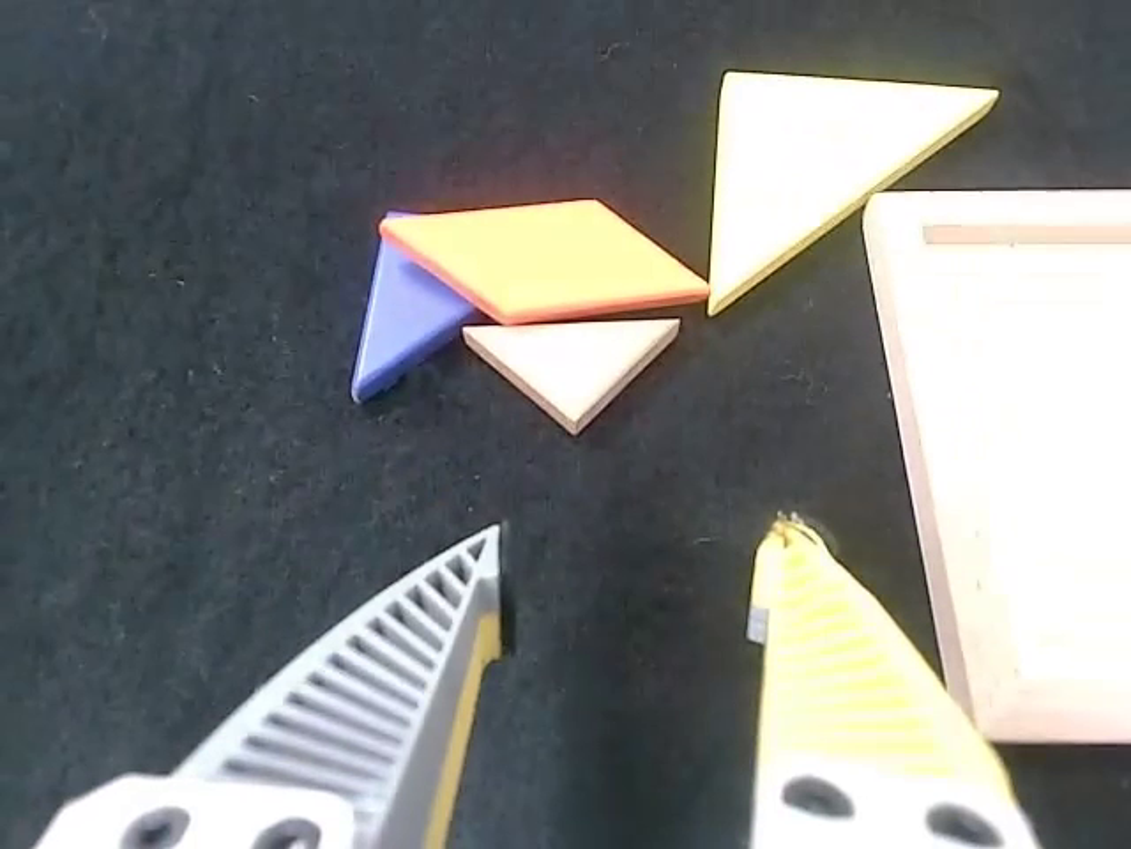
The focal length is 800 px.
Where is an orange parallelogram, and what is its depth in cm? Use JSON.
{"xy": [539, 260], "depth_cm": 17.7}
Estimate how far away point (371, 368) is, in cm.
17.5
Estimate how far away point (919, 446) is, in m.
0.167
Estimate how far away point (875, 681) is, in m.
0.093
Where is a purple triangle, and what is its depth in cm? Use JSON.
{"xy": [398, 319], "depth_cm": 17.9}
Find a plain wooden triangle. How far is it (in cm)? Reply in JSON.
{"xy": [569, 363], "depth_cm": 17.5}
